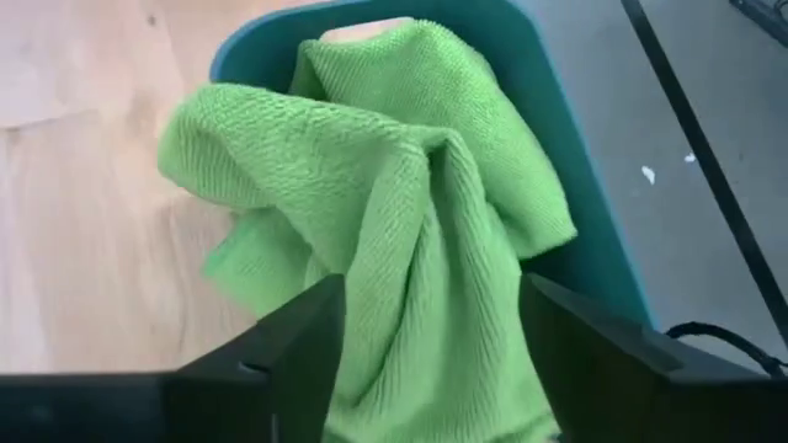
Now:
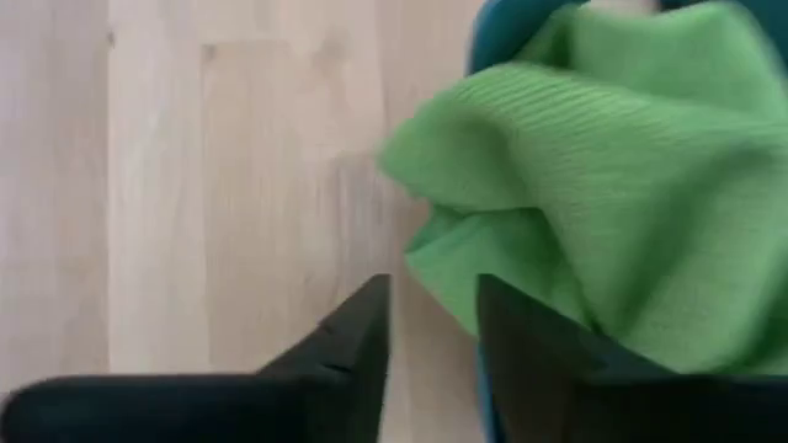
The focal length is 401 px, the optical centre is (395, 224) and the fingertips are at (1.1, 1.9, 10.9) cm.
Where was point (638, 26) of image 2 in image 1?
[358, 47]
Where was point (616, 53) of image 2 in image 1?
[347, 77]
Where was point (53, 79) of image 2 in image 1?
out of view
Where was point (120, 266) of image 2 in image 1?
out of view
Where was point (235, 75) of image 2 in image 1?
[46, 152]
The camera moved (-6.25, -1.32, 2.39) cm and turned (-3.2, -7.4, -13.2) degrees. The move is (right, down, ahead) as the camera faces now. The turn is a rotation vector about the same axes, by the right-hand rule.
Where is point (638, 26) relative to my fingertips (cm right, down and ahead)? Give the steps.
In image 1: (358, 47)
Lens distortion: small
With the camera's turn undone = (358, 47) rotated by (3.2, 7.4, 13.2) degrees = (454, 21)
Disparity in x = 454 - 638 = -184 px
Pixels from centre = 454 - 395 = 59 px
Depth = (focal length · move right - pixels from centre · move ahead) / disparity = (401 · (-6.25) - 59 · 2.39) / (-184) = (-2506.25 - 141.01) / (-184) = -2647.26 / (-184) = 14.4 cm
Right of the camera ≈ 8.9 cm
Down from the camera ≈ -7.2 cm
Offset = (right, down, depth) - fingertips = (8.9, -7.2, 14.4) - (1.1, 1.9, 10.9) = (7.8, -9.1, 3.5) cm
Would the fingertips close on that exact spot? no
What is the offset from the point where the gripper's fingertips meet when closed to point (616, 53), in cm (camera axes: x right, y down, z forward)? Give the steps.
In image 1: (347, 77)
Lens distortion: small
With the camera's turn undone = (347, 77) rotated by (3.2, 7.4, 13.2) degrees = (436, 50)
Disparity in x = 436 - 616 = -180 px
Pixels from centre = 436 - 395 = 41 px
Depth = (focal length · move right - pixels from centre · move ahead) / disparity = (401 · (-6.25) - 41 · 2.39) / (-180) = (-2506.25 - 97.99) / (-180) = -2604.24 / (-180) = 14.5 cm
Right of the camera ≈ 8.1 cm
Down from the camera ≈ -6.3 cm
Offset = (right, down, depth) - fingertips = (8.1, -6.3, 14.5) - (1.1, 1.9, 10.9) = (7.0, -8.2, 3.6) cm
Would the fingertips close on that exact spot? no
